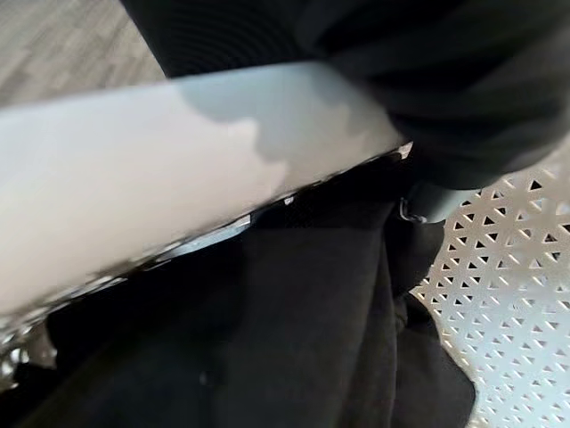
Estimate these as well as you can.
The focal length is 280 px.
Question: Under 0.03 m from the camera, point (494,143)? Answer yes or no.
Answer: No

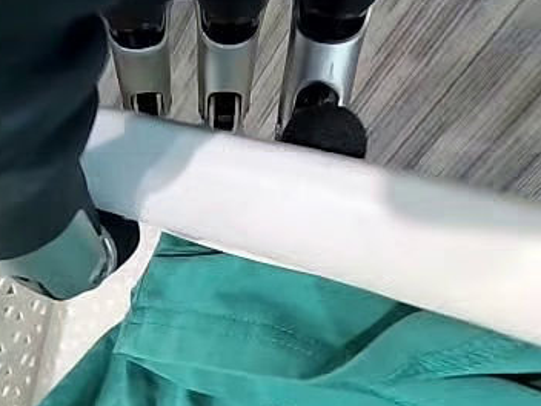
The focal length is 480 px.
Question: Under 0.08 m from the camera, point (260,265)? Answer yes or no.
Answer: No

